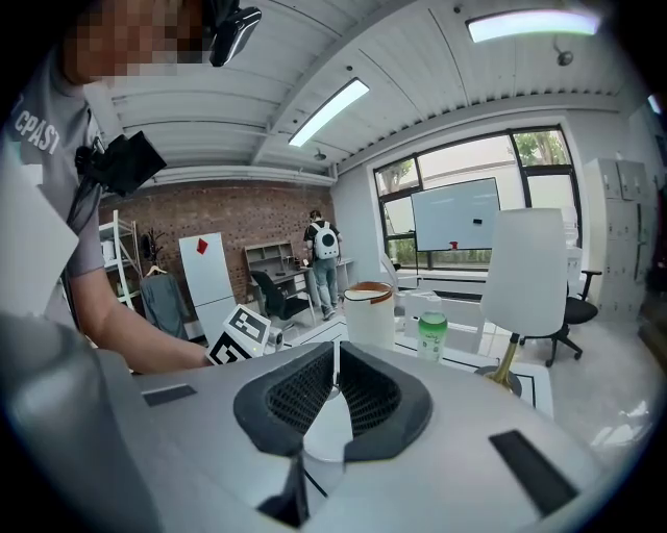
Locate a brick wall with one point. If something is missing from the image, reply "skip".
(x=210, y=213)
